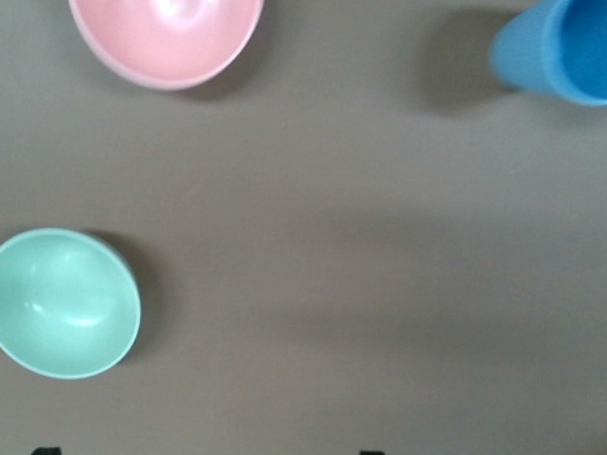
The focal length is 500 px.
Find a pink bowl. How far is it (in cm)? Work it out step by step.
Pixel: (165, 25)
Endpoints: (78, 27), (254, 27)
Span in pixels = 254 − 78 = 176 px
True span ≈ 12.3 cm
Depth = focal length × true span ÷ span in pixels = 500 × 12.3 ÷ 176 = 34.9 cm
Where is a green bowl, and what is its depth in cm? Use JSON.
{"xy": [59, 291], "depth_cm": 46.8}
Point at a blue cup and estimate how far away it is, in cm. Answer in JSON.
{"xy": [584, 47], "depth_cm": 37.6}
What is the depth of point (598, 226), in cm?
45.0
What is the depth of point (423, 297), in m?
0.472
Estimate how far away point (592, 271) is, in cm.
46.4
